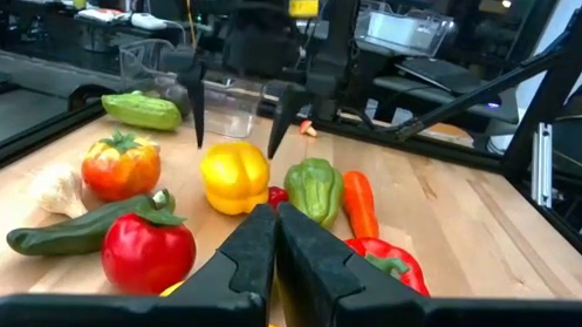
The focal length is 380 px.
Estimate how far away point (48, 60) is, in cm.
352.8
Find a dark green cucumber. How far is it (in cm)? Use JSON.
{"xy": [69, 238], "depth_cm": 31.6}
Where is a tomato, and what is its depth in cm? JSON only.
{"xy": [122, 159], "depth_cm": 38.9}
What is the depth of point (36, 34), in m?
3.575
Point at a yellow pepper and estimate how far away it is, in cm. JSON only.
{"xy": [233, 163], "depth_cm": 41.0}
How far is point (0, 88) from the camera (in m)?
2.983
